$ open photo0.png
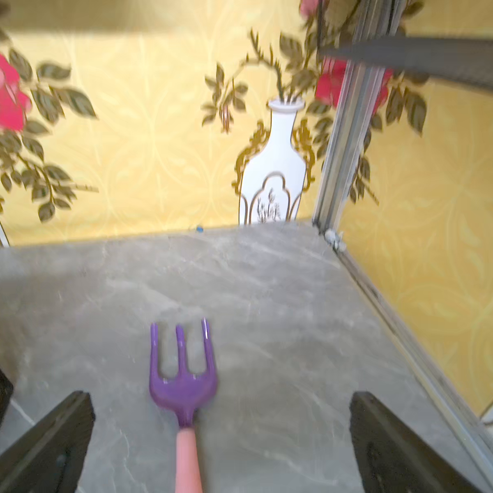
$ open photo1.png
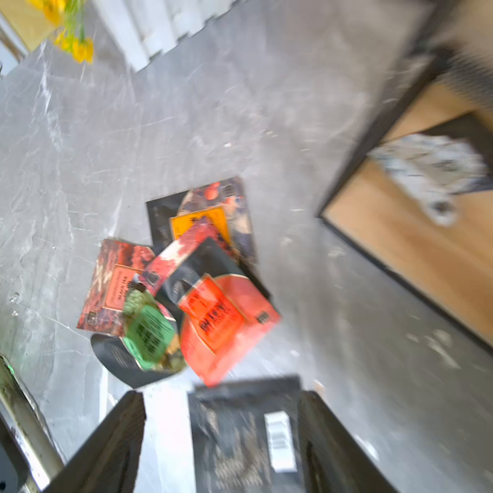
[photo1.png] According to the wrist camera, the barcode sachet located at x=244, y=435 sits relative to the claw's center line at 12.7 cm down.
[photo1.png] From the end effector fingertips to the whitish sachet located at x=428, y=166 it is 24.1 cm.
